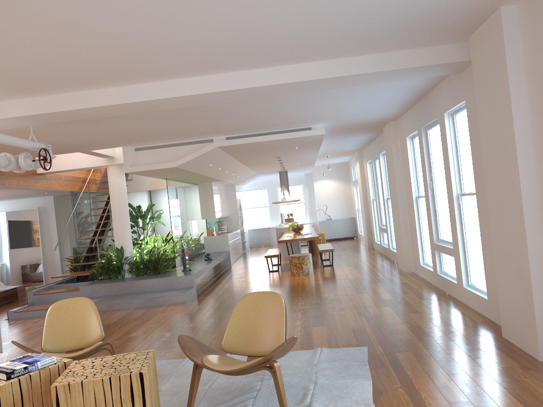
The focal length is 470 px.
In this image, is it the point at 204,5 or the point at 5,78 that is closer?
the point at 204,5

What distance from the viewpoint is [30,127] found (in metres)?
5.72

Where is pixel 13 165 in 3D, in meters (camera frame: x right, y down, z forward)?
(-2.91, -0.43, 5.30)

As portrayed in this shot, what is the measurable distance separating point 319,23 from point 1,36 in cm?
227

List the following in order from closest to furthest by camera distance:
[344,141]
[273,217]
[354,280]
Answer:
[354,280], [344,141], [273,217]

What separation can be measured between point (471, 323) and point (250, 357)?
2533mm

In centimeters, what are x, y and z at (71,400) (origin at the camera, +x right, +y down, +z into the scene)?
(-118, 116, 278)

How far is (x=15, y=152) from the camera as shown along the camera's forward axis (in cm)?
734

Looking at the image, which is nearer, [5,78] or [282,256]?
[5,78]

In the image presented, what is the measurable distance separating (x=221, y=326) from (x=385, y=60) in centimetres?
368

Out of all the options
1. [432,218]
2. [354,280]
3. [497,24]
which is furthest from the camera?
[354,280]

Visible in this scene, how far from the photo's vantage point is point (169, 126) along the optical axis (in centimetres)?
660

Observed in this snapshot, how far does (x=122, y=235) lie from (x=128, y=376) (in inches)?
261

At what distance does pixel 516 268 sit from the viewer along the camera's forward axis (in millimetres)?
3911

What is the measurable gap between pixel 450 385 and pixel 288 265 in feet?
25.8

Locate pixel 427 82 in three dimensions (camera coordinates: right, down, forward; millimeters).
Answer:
(1869, -1448, 5646)

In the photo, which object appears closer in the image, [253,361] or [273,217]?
[253,361]

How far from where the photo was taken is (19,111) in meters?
4.80

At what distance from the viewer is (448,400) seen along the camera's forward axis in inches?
125

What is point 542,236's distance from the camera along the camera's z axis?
12.0 feet

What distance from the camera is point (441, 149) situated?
6.21m

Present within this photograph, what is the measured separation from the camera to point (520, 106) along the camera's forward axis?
3681 millimetres

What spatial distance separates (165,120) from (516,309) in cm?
456
